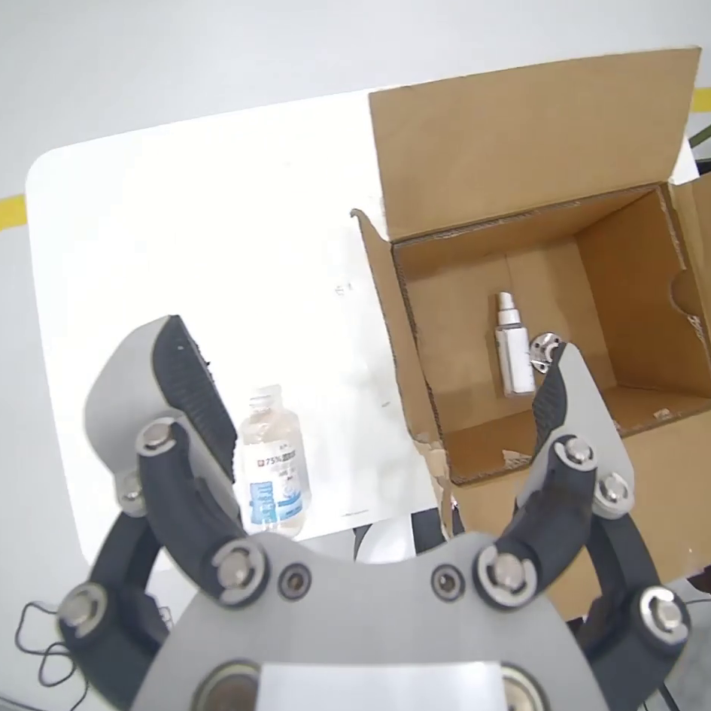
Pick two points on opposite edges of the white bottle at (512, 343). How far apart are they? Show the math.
True size ≈ 11.6 cm
Endpoints: (505, 292), (520, 395)
Size in pixels = √((520 - 505)² + (395 - 292)²) = 104 px
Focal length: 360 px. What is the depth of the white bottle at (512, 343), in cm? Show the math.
Depth = focal length × true size / size in pixels = 360 × 11.6 / 104 = 40.2 cm
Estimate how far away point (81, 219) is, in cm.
35.7
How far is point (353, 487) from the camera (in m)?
0.40
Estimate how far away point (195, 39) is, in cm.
92.3
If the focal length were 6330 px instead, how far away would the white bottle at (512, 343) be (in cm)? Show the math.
Depth = focal length × true size / size in pixels = 6330 × 11.6 / 104 = 706.0 cm
